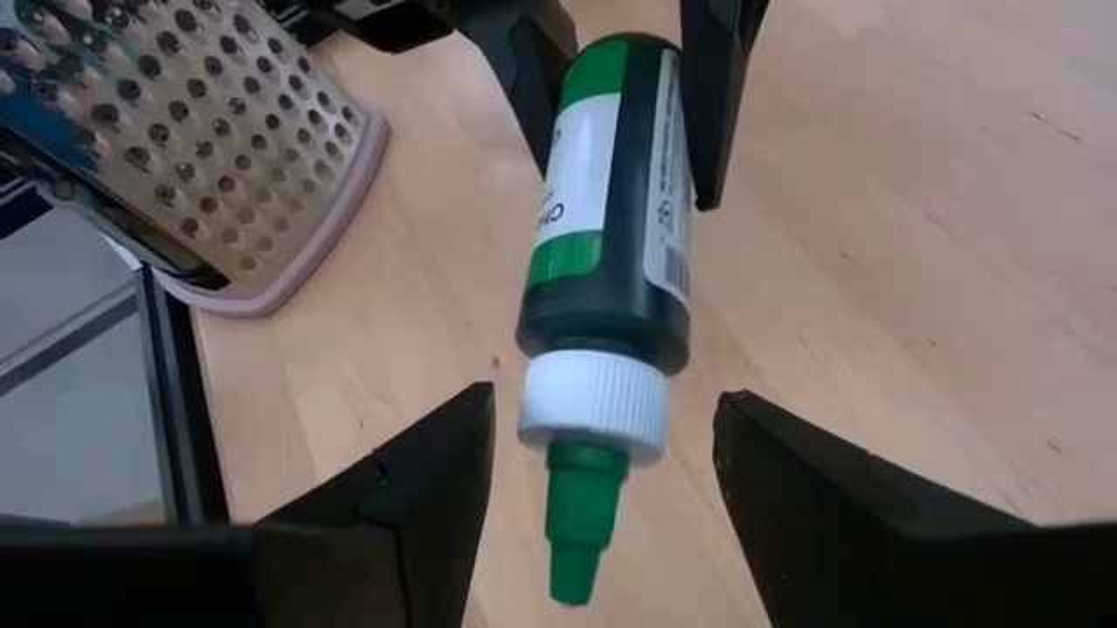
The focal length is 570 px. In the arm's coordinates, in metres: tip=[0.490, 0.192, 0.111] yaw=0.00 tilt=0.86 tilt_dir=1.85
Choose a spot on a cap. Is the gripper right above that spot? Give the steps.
Cap: at (594, 400)
Where the gripper would land: (610, 406)
Error right in the image ≈ 0.001 m
Error up in the image ≈ -0.003 m
Image right, in the arm's axes = (cos(yaw), sin(yaw)) = (cos(0.00), sin(0.00)) = (1.000, 0.000)
Image up, in the arm's axes = (-sin(yaw), cos(yaw)) = (0.000, 1.000)
Move = error right × image right + error up × image up = 0.001 × (1.000, 0.000) + (-0.003) × (0.000, 1.000) = (0.001, -0.003) m
New position = tip + move = (0.490, 0.192) + (0.001, -0.003) = (0.491, 0.189) m
Length of the move = √(0.001² + (-0.003)²) = 0.003 m
Lined up (within 0.02 m)? 0.003 < 0.02, so yes
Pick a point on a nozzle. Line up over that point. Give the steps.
Nozzle: at (580, 511)
Where the gripper would land: (610, 406)
Error right in the image ≈ -0.004 m
Error up in the image ≈ -0.020 m
Image right, in the arm's axes = (cos(yaw), sin(yaw)) = (cos(0.00), sin(0.00)) = (1.000, 0.000)
Image up, in the arm's axes = (-sin(yaw), cos(yaw)) = (0.000, 1.000)
Move = error right × image right + error up × image up = -0.004 × (1.000, 0.000) + (-0.020) × (0.000, 1.000) = (-0.004, -0.020) m
New position = tip + move = (0.490, 0.192) + (-0.004, -0.020) = (0.486, 0.172) m
Length of the move = √((-0.004)² + (-0.020)²) = 0.02040 m
Lined up to begin with (within 0.02 m)? 0.02040 ≥ 0.02, so no
